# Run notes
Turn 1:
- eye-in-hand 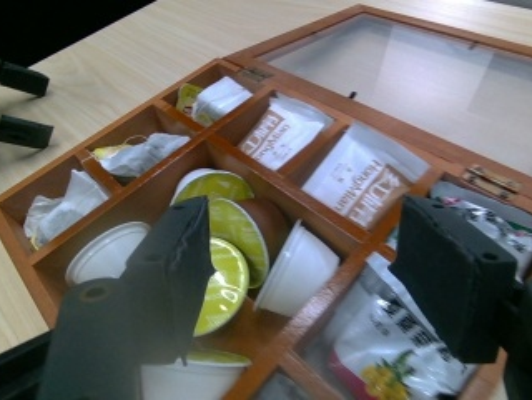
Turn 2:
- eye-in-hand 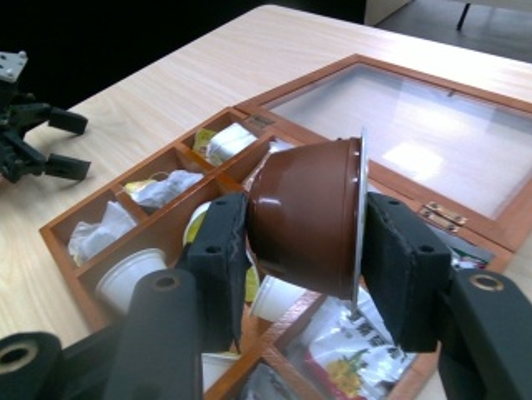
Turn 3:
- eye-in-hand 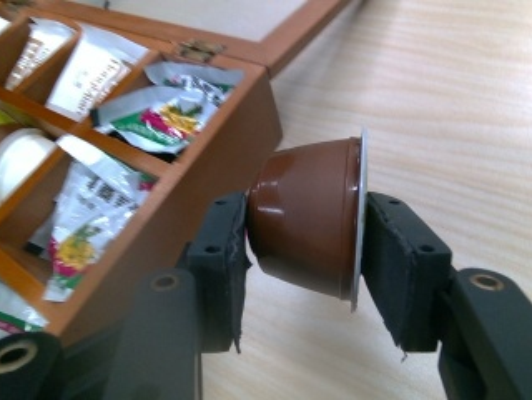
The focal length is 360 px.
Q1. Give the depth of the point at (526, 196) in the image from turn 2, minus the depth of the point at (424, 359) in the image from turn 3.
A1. 90 mm

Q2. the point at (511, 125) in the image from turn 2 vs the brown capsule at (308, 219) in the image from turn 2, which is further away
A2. the point at (511, 125) in the image from turn 2

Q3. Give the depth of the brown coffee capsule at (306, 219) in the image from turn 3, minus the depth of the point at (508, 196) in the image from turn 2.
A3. -159 mm

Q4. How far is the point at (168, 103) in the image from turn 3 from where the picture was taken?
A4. 175 mm

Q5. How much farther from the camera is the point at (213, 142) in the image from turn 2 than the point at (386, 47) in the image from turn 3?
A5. 91 mm

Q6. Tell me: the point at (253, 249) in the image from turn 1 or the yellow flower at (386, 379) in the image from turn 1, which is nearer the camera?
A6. the yellow flower at (386, 379) in the image from turn 1

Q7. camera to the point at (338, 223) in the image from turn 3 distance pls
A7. 86 mm

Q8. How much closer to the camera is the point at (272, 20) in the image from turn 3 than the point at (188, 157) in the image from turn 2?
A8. 74 mm

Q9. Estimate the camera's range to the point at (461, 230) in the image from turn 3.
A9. 162 mm

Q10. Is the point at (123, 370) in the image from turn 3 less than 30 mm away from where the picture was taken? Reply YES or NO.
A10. NO

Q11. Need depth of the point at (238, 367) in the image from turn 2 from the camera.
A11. 182 mm

